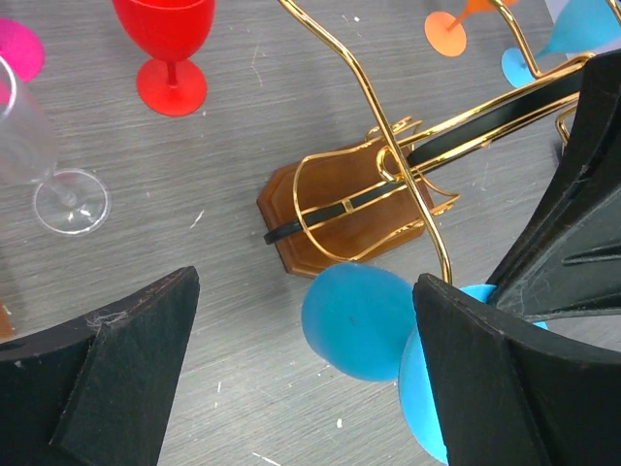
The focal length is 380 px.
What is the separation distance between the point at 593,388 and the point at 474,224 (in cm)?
50.1

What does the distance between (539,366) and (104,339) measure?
0.09 m

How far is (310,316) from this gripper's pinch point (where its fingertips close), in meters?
0.14

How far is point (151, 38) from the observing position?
0.30 meters

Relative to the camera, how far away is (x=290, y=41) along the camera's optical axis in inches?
18.99

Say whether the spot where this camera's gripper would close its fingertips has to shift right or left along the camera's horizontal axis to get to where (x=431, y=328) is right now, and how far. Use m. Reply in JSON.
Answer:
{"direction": "right", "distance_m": 0.043}

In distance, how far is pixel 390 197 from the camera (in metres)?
0.47

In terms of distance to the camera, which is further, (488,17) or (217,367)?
(488,17)

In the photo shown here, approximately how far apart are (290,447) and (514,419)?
1.221 feet

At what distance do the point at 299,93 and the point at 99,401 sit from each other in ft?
1.47

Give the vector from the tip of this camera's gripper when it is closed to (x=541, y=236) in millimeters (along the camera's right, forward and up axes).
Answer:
(96, 3, 16)

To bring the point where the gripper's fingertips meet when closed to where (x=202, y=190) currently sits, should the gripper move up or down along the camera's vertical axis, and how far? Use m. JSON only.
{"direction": "up", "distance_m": 0.065}

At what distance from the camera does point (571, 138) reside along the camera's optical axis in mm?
163

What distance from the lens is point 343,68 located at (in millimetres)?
500

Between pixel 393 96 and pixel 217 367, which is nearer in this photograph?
pixel 217 367

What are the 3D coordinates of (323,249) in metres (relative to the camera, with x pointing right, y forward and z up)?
(0.014, 0.429, -0.016)

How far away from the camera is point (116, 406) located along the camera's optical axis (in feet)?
0.28

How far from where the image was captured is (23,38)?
38.2cm

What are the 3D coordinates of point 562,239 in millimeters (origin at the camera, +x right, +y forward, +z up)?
(97, 146, -2)

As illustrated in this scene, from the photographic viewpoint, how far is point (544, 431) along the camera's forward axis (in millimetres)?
69

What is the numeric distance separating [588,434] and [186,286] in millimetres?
117

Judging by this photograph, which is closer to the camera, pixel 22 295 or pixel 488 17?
pixel 22 295

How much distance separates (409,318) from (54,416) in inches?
7.90

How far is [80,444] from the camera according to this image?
7.4cm

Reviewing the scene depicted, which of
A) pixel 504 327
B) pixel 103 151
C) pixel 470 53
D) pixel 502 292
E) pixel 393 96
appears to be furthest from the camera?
pixel 470 53

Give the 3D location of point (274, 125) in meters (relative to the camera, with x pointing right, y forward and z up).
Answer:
(-0.044, 0.454, 0.130)

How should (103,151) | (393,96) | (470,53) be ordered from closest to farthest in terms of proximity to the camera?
(103,151)
(393,96)
(470,53)
